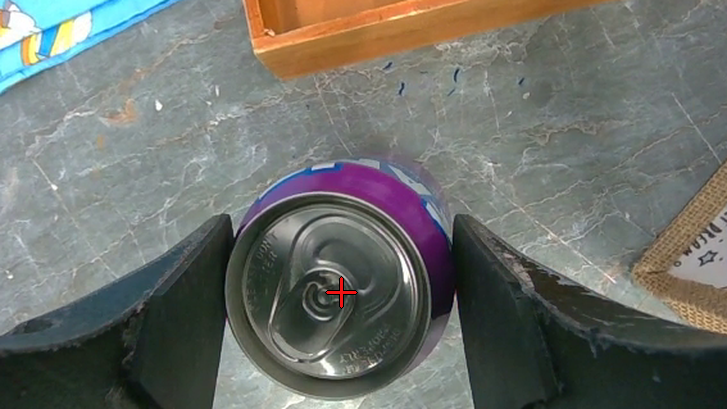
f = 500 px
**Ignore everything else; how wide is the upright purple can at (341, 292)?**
Just about 5.9 cm.

